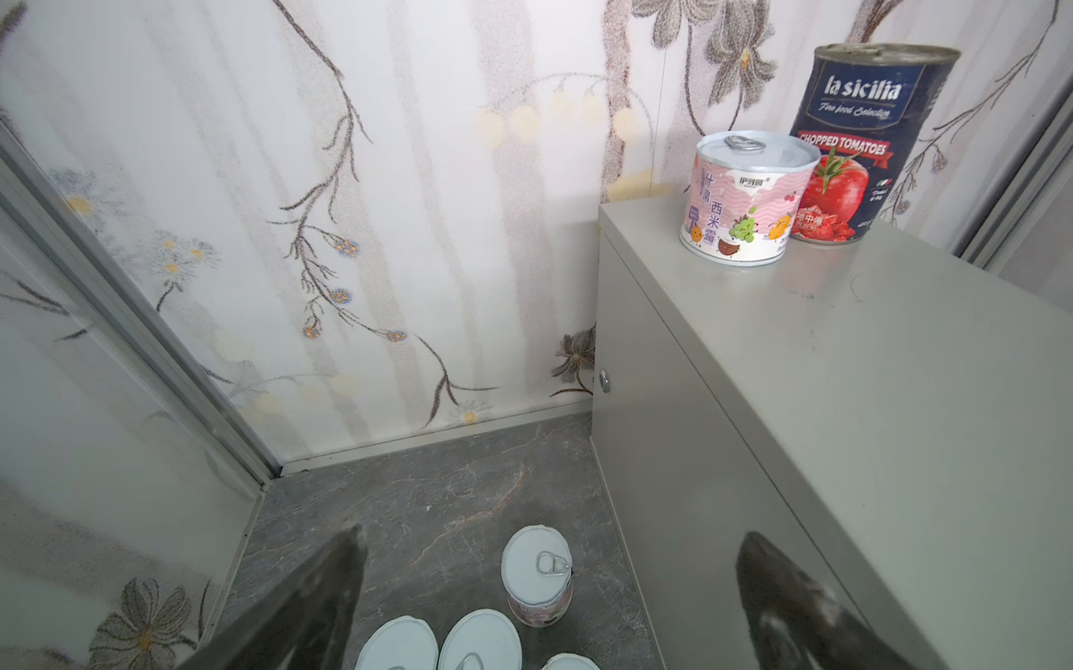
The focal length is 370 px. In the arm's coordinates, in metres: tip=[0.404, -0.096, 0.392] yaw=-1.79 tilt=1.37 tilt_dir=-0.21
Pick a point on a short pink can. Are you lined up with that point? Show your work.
Short pink can: pixel (746, 200)
Where the gripper would land if it went straight down: (549, 603)
Gap right in the picture ≈ 0.125 m
Gap up in the picture ≈ 0.186 m
Picture right, in the arm's axes = (cos(yaw), sin(yaw)) = (cos(-1.79), sin(-1.79)) = (-0.217, -0.976)
Picture up, in the arm's axes = (-sin(yaw), cos(yaw)) = (0.976, -0.217)
Move = gap right × picture right + gap up × picture up = 0.125 × (-0.217, -0.976) + 0.186 × (0.976, -0.217) = (0.154, -0.162) m
New position = tip + move = (0.404, -0.096) + (0.154, -0.162) = (0.558, -0.258) m
Distance to move = √(0.154² + (-0.162)²) = 0.224 m
Lined up (within 0.02 m)? 0.224 ≥ 0.02, so no
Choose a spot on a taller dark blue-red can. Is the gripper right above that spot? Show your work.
Taller dark blue-red can: pixel (859, 146)
Where the gripper would land if it went straight down: (549, 603)
Gap right in the picture ≈ 0.200 m
Gap up in the picture ≈ 0.211 m
Picture right, in the arm's axes = (cos(yaw), sin(yaw)) = (cos(-1.79), sin(-1.79)) = (-0.217, -0.976)
Picture up, in the arm's axes = (-sin(yaw), cos(yaw)) = (0.976, -0.217)
Move = gap right × picture right + gap up × picture up = 0.200 × (-0.217, -0.976) + 0.211 × (0.976, -0.217) = (0.163, -0.241) m
New position = tip + move = (0.404, -0.096) + (0.163, -0.241) = (0.567, -0.337) m
Distance to move = √(0.163² + (-0.241)²) = 0.291 m
Lined up (within 0.02 m)? 0.291 ≥ 0.02, so no
